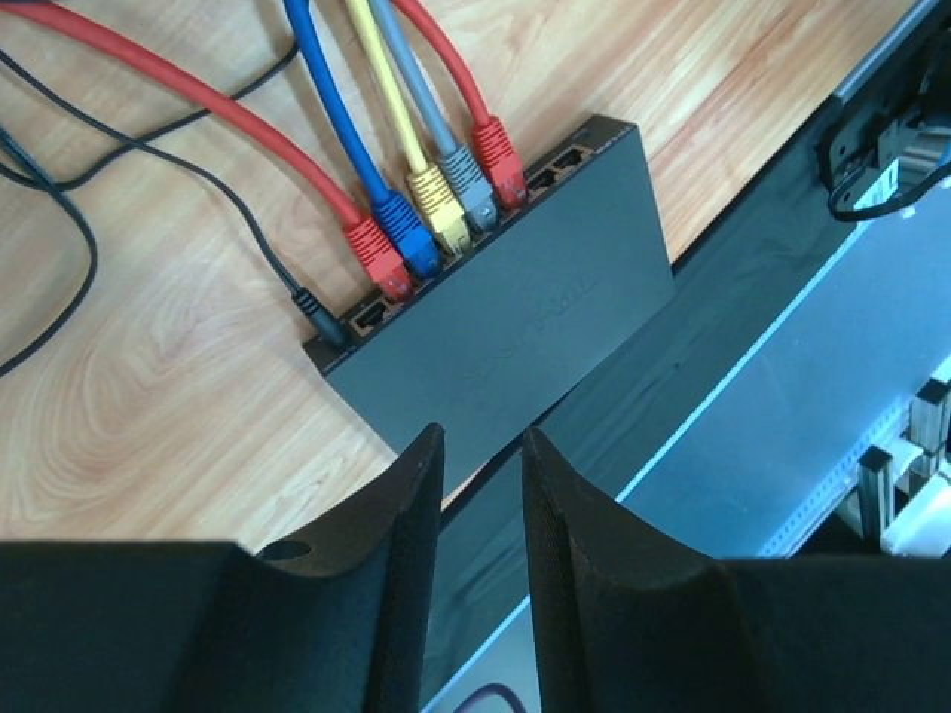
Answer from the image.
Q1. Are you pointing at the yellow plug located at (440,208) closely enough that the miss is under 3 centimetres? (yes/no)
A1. yes

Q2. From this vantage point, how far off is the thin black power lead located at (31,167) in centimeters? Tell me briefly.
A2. Close to 15 centimetres.

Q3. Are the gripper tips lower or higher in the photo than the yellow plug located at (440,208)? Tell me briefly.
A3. The gripper tips are lower in the photo.

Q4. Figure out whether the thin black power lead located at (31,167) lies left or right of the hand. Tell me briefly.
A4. Left, that's it.

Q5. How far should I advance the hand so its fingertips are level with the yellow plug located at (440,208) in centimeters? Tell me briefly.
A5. Approx. 10 centimetres.

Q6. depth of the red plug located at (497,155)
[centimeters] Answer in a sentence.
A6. The depth is 21 centimetres.

